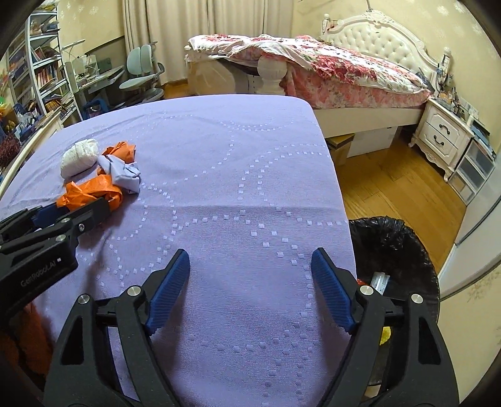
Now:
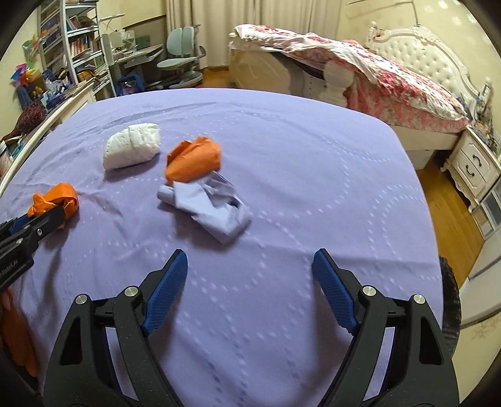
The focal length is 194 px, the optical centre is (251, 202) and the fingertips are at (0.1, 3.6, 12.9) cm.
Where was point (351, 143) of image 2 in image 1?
[247, 121]
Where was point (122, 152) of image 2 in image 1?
[72, 163]
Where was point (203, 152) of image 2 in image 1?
[120, 152]
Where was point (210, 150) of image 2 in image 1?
[124, 150]
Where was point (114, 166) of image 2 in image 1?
[68, 174]
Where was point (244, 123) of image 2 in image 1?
[160, 126]
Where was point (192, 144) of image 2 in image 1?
[114, 148]
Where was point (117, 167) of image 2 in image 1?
[71, 175]
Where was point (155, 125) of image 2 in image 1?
[93, 140]
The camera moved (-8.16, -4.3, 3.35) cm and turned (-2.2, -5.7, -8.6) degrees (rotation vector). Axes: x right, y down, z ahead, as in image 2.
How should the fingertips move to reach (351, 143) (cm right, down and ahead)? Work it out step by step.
In image 1: (247, 121)
Lens distortion: too large to triangulate
Depth: about 19.8 cm
Right of the camera: about 11.7 cm
Down from the camera: about -7.0 cm
Offset = (right, down, depth) - fingertips = (11.7, -7.0, 19.8) - (0.1, 3.6, 12.9) = (11.6, -10.6, 6.9) cm
Would closing now pinch that exact spot? no
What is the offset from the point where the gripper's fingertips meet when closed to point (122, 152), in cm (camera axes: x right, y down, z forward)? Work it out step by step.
In image 1: (72, 163)
Lens distortion: too large to triangulate
Depth: about 15.2 cm
Right of the camera: about -12.4 cm
Down from the camera: about -4.8 cm
Offset = (right, down, depth) - fingertips = (-12.4, -4.8, 15.2) - (0.1, 3.6, 12.9) = (-12.5, -8.4, 2.3) cm
Would closing now pinch that exact spot? no
